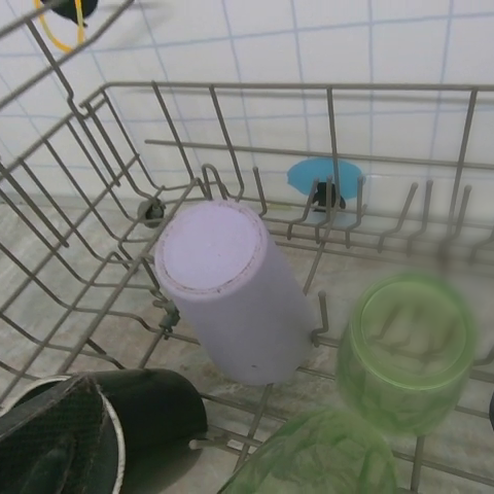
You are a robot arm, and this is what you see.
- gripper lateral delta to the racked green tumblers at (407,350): Right 5.8 centimeters.
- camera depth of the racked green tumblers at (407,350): 20.5 centimeters.
